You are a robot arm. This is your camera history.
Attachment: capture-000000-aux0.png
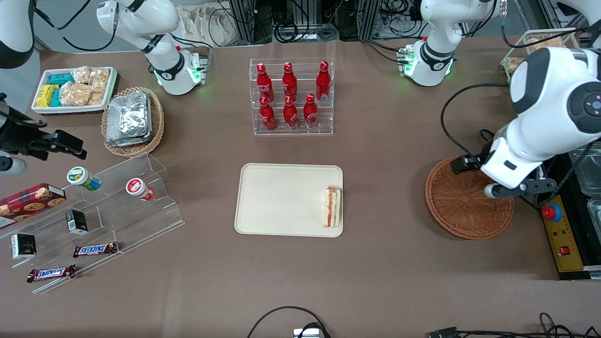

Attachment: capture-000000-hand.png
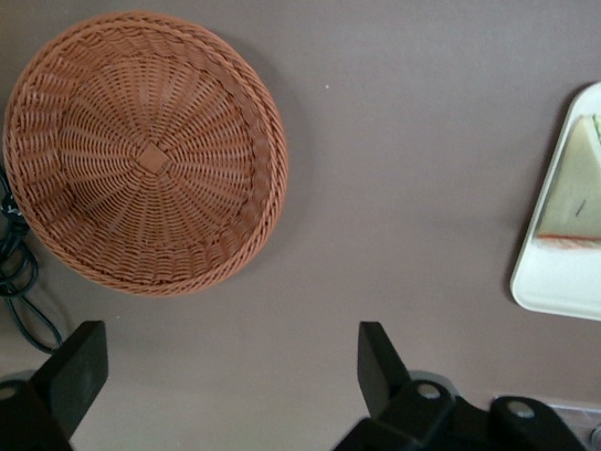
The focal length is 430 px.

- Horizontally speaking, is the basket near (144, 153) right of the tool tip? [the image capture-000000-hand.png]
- no
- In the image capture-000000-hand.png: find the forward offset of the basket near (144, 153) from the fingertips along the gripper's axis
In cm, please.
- 31.6 cm or so.
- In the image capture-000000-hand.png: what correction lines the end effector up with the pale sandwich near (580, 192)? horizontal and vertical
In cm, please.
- 34.4 cm right and 0.4 cm up should do it.
